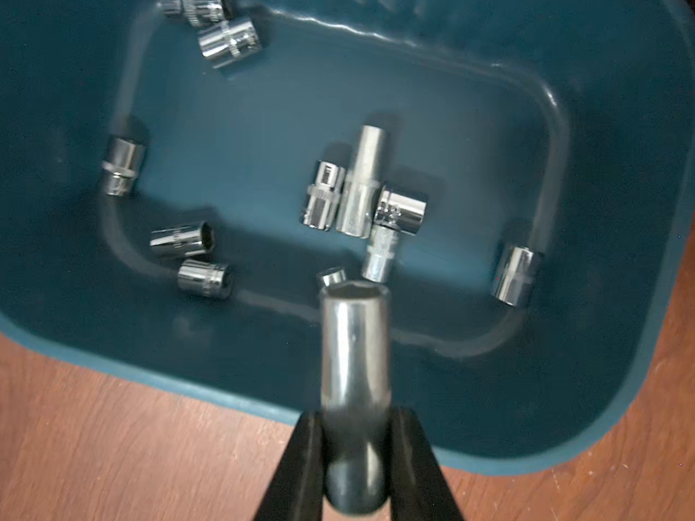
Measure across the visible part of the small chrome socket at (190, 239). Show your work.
Actual span ≈ 3.0 cm
Edges: (149, 245), (213, 237)
Span in pixels = √((213 - 149)² + (245 - 237)²) = 64 px
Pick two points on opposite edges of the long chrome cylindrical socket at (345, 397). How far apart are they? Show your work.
Actual span ≈ 1.6 cm
Edges: (321, 398), (390, 397)
Span in pixels = √((390 - 321)² + (398 - 397)²) = 69 px
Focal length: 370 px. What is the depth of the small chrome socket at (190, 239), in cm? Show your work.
Depth = focal length · actual span / span in pixels = 370 · 3.0 / 64 = 17.3 cm
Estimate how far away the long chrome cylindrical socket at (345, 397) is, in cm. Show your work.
Depth = focal length · actual span / span in pixels = 370 · 1.6 / 69 = 8.6 cm
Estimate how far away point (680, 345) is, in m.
0.183
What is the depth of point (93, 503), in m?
0.198
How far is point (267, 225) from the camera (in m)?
0.183
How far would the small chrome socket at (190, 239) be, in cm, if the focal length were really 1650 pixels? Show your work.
Depth = focal length · actual span / span in pixels = 1650 · 3.0 / 64 = 77.3 cm
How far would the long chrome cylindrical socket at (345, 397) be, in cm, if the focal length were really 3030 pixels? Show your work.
Depth = focal length · actual span / span in pixels = 3030 · 1.6 / 69 = 70.3 cm
